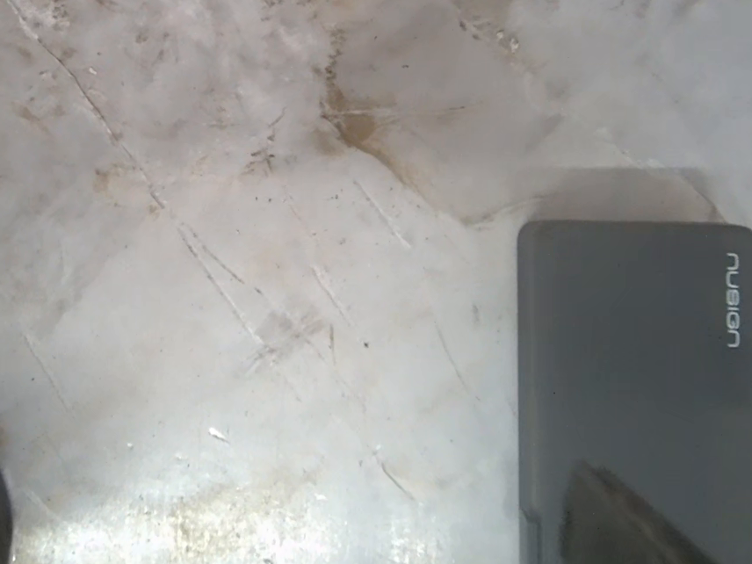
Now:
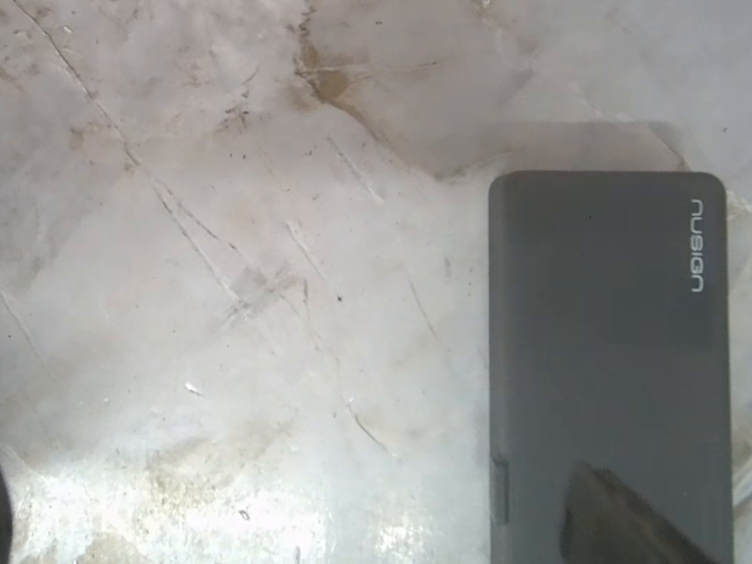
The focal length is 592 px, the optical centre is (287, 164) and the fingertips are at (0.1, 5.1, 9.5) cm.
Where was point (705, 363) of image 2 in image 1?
[740, 419]
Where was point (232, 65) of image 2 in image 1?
[258, 108]
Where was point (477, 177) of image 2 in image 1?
[505, 222]
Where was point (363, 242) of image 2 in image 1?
[390, 287]
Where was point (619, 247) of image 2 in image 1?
[653, 300]
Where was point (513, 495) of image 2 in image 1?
[545, 551]
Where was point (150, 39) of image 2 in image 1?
[176, 81]
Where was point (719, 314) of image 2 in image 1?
out of view
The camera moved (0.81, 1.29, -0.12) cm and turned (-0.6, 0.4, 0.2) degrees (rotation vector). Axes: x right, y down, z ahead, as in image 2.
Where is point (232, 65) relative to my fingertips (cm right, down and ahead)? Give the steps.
Same point in image 1: (258, 108)
Lens distortion: small, but non-square pixels can throw off triangulation
Depth ≈ 22.5 cm
Right of the camera ≈ -2.1 cm
Down from the camera ≈ -3.5 cm
Offset = (right, down, depth) - fingertips = (-2.1, -3.5, 22.5) - (0.1, 5.1, 9.5) = (-2.2, -8.6, 13.0) cm
Between the fingers? no
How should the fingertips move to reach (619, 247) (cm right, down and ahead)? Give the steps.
Same point in image 1: (653, 300)
Lens distortion: small, but non-square pixels can throw off triangulation
Depth ≈ 18.9 cm
Right of the camera = (x - centre x) × depth / focal length = (619 - 287) × 18.9 / 592 = 10.6 cm
Down from the camera = (y - centre y) × depth / focal length = (247 - 164) × 18.9 / 592 = 2.6 cm
Offset = (right, down, depth) - fingertips = (10.6, 2.6, 18.9) - (0.1, 5.1, 9.5) = (10.5, -2.5, 9.4) cm
Between the fingers? no
